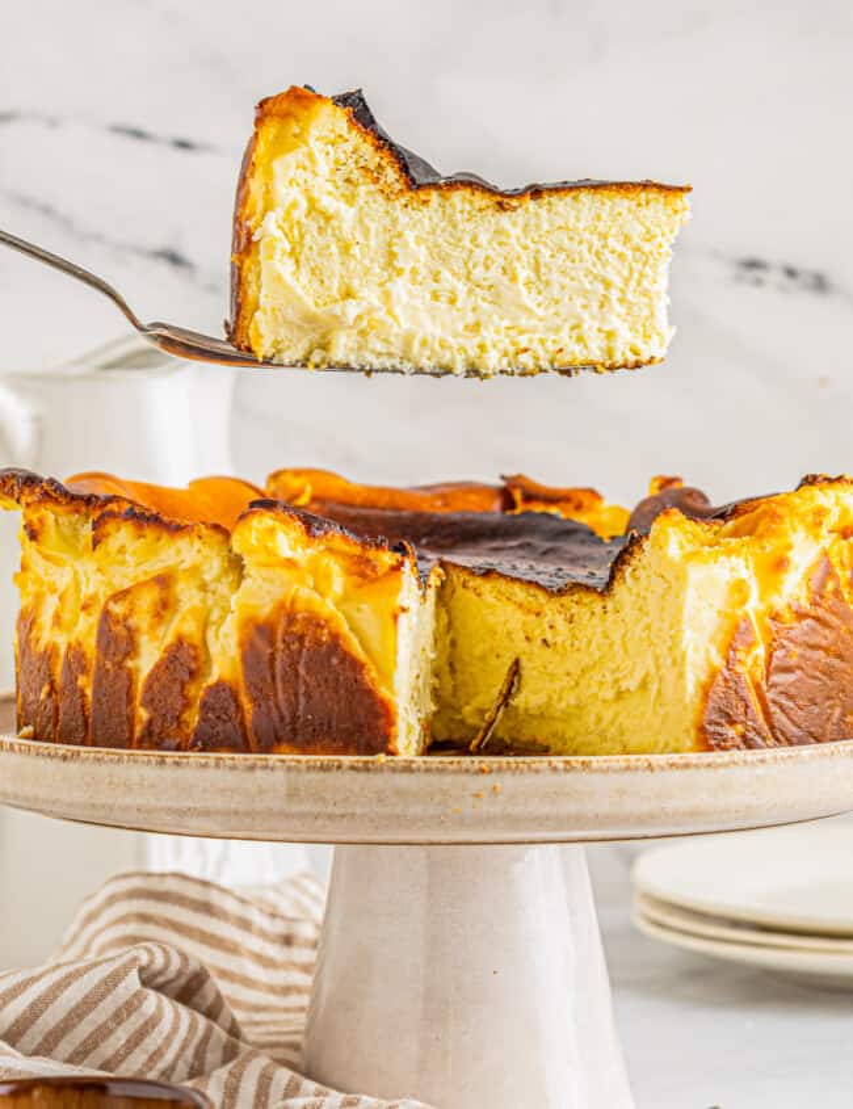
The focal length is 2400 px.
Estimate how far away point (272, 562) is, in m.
0.548
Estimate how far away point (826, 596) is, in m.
0.583
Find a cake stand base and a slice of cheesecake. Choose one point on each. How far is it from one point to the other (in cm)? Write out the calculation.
Cake stand base: at (465, 982), depth ≈ 59.8 cm
Slice of cheesecake: at (438, 256), depth ≈ 61.4 cm
Gap across the image ≈ 18.3 cm
Depth gap = 61.4 - 59.8 = 1.6 cm
Straight-line distance = √(gap across the image² + depth gap²) = √(18.3² + 1.6²) = 18.4 cm
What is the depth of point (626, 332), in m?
0.639
